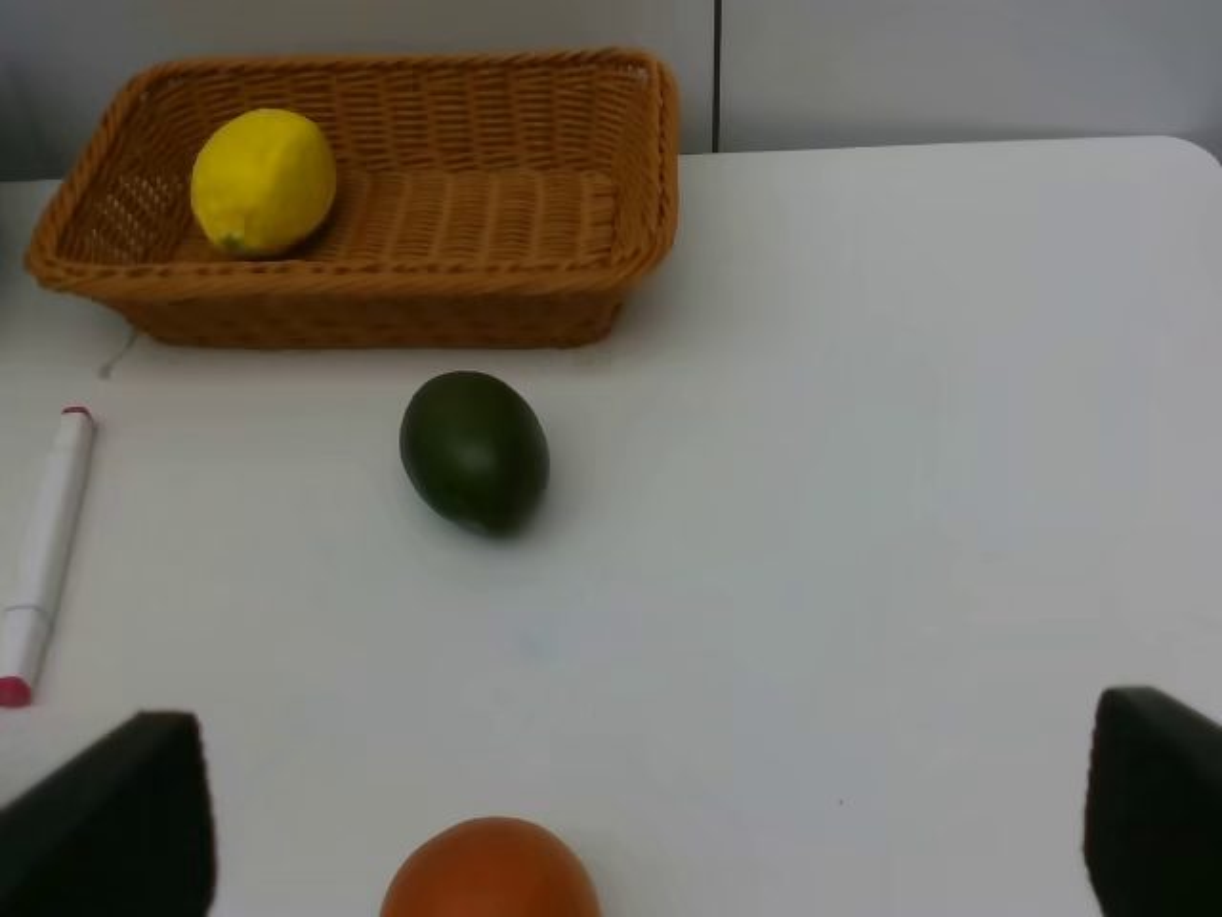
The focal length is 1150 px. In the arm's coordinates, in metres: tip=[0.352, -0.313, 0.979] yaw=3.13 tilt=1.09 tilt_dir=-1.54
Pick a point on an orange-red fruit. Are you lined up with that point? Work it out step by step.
Orange-red fruit: pixel (493, 872)
Spot straight below the gripper: below the image
Gap right in the image ≈ -0.054 m
Gap up in the image ≈ 0.071 m
Image right, in the arm's axes = (cos(yaw), sin(yaw)) = (cos(3.13), sin(3.13)) = (-1.000, 0.012)
Image up, in the arm's axes = (-sin(yaw), cos(yaw)) = (-0.012, -1.000)
Move = gap right × image right + gap up × image up = -0.054 × (-1.000, 0.012) + 0.071 × (-0.012, -1.000) = (0.053, -0.072) m
New position = tip + move = (0.352, -0.313) + (0.053, -0.072) = (0.405, -0.385) m
Distance to move = √(0.053² + (-0.072)²) = 0.089 m
Lined up (within 0.02 m)? 0.089 ≥ 0.02, so no
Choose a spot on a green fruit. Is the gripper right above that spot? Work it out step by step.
Green fruit: pixel (474, 449)
Spot straight below the gripper: below the image
Gap right in the image ≈ -0.074 m
Gap up in the image ≈ 0.245 m
Image right, in the arm's axes = (cos(yaw), sin(yaw)) = (cos(3.13), sin(3.13)) = (-1.000, 0.012)
Image up, in the arm's axes = (-sin(yaw), cos(yaw)) = (-0.012, -1.000)
Move = gap right × image right + gap up × image up = -0.074 × (-1.000, 0.012) + 0.245 × (-0.012, -1.000) = (0.071, -0.246) m
New position = tip + move = (0.352, -0.313) + (0.071, -0.246) = (0.423, -0.559) m
Distance to move = √(0.071² + (-0.246)²) = 0.256 m
Lined up (within 0.02 m)? 0.256 ≥ 0.02, so no
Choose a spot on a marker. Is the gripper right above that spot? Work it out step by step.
Marker: pixel (44, 543)
Spot straight below the gripper: below the image
Gap right in the image ≈ -0.263 m
Gap up in the image ≈ 0.237 m
Image right, in the arm's axes = (cos(yaw), sin(yaw)) = (cos(3.13), sin(3.13)) = (-1.000, 0.012)
Image up, in the arm's axes = (-sin(yaw), cos(yaw)) = (-0.012, -1.000)
Move = gap right × image right + gap up × image up = -0.263 × (-1.000, 0.012) + 0.237 × (-0.012, -1.000) = (0.260, -0.240) m
New position = tip + move = (0.352, -0.313) + (0.260, -0.240) = (0.612, -0.553) m
Distance to move = √(0.260² + (-0.240)²) = 0.354 m
Lined up (within 0.02 m)? 0.354 ≥ 0.02, so no
